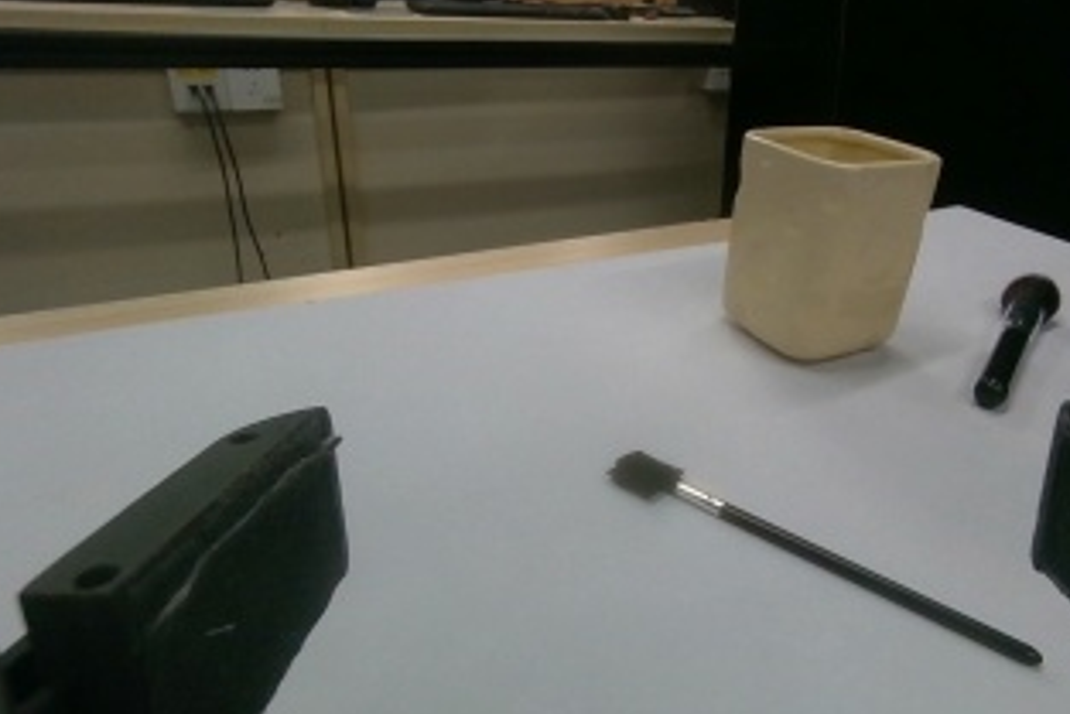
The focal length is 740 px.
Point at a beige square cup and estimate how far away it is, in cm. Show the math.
Location: (835, 196)
Edge pixels: (734, 222), (910, 265)
Size in pixels = √((910 - 734)² + (265 - 222)²) = 181 px
Real size ≈ 9.4 cm
Distance from the camera = focal length · real size / size in pixels = 740 · 9.4 / 181 = 38.4 cm
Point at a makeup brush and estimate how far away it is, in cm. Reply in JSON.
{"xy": [644, 476], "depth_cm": 30.3}
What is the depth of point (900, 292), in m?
0.400
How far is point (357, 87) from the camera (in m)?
1.401
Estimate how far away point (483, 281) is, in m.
0.468
